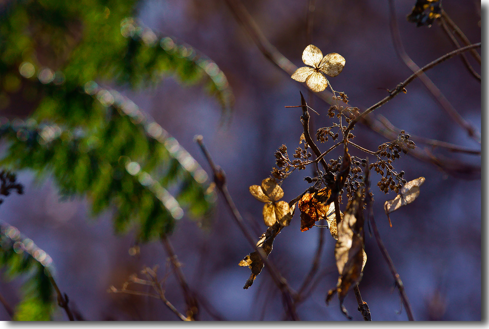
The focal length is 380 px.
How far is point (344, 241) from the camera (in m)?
0.174
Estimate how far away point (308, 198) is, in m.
0.229
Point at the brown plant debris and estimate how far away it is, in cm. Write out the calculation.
Position in the image: (349, 250)
Endpoints: (343, 314), (358, 188)
Size in pixels = sqrt((358 - 343)**2 + (314 - 188)**2) = 127 px
True size ~ 5.7 cm
Distance from the camera = focal length * true size / size in pixels = 380 * 5.7 / 127 = 17.1 cm
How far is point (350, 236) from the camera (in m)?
0.177
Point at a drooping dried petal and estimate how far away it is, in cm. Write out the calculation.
Position in the image: (404, 196)
Endpoints: (385, 214), (424, 177)
Size in pixels = sqrt((424 - 385)**2 + (214 - 177)**2) = 54 px
True size ~ 2.9 cm
Distance from the camera = focal length * true size / size in pixels = 380 * 2.9 / 54 = 20.4 cm
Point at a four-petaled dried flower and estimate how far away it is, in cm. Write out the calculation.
Position in the image: (318, 68)
Endpoints: (294, 79), (341, 56)
Size in pixels = sqrt((341 - 294)**2 + (79 - 56)**2) = 52 px
True size ~ 3.1 cm
Distance from the camera = focal length * true size / size in pixels = 380 * 3.1 / 52 = 22.7 cm
